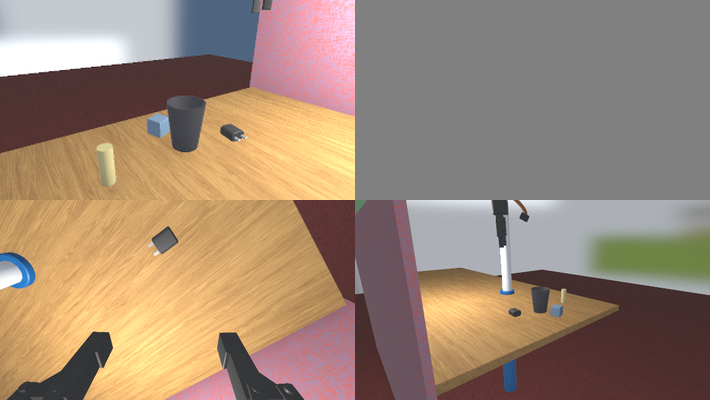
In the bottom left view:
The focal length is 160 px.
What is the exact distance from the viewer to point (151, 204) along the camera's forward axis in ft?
1.116

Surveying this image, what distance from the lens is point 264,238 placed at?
35.7 centimetres

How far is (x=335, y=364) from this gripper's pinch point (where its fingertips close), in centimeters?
42.7

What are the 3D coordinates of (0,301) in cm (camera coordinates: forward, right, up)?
(46.8, -51.2, -0.6)

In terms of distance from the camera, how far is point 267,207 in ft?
1.088

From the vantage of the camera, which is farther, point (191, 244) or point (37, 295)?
point (37, 295)

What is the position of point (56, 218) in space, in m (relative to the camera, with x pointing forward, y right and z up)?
(0.361, -0.270, 0.182)

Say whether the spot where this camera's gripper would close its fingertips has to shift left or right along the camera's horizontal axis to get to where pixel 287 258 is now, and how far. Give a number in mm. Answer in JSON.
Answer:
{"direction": "right", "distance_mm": 262}

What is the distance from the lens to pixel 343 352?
1.150 feet

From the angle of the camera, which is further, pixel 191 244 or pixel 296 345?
pixel 296 345

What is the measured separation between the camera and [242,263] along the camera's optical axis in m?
0.384

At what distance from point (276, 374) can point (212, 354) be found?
0.576 feet

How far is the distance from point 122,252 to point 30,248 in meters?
0.228

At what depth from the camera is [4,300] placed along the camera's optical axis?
466 millimetres

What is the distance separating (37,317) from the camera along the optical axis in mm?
486

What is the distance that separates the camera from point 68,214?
1.169 ft

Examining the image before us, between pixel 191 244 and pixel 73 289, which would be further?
pixel 73 289

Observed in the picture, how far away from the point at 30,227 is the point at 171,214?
0.325 meters

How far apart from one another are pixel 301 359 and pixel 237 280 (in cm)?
24.7

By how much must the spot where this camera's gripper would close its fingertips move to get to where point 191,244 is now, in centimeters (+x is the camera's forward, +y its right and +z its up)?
(25.3, 4.0, 15.6)

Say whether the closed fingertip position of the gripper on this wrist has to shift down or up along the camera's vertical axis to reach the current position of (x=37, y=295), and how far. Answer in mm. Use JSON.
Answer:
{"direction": "up", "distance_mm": 41}

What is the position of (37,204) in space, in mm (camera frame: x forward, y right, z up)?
(351, -304, 207)

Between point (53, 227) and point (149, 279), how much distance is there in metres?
0.247

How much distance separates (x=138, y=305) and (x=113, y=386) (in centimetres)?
37.3

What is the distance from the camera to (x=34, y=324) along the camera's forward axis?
0.498m
